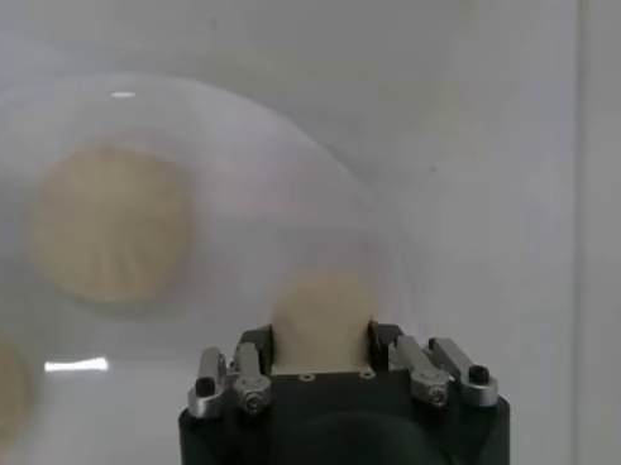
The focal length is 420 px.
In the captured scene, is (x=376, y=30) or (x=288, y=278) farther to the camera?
(x=376, y=30)

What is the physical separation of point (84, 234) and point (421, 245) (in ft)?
0.74

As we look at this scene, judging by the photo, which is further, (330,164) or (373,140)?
(373,140)

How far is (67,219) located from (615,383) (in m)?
0.45

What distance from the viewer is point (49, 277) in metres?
0.22

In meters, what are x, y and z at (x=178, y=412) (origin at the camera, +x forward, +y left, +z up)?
(0.239, 0.077, -0.106)

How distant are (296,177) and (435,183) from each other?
4.68 inches

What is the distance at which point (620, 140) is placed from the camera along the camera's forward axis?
0.40m

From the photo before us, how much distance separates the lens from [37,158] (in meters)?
0.21

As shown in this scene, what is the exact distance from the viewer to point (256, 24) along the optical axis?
28.1 cm

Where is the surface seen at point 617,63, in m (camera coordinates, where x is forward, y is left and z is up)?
(0.404, -0.293, 0.161)

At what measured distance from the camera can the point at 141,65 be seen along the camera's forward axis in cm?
25.2

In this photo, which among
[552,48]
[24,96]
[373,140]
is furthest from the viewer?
[552,48]

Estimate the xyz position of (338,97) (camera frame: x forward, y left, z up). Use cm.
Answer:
(29.8, -1.9, 9.5)

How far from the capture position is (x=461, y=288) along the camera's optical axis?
0.32 metres

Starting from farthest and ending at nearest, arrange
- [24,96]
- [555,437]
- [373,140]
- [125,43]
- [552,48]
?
[552,48], [555,437], [373,140], [125,43], [24,96]

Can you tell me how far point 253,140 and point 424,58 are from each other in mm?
164

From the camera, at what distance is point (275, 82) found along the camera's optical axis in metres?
0.28

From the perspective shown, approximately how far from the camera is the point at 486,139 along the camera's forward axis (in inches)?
13.51

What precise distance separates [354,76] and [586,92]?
234mm

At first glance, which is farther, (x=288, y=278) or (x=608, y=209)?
(x=608, y=209)

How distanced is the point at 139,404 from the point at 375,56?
283mm

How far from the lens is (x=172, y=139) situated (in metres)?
0.24
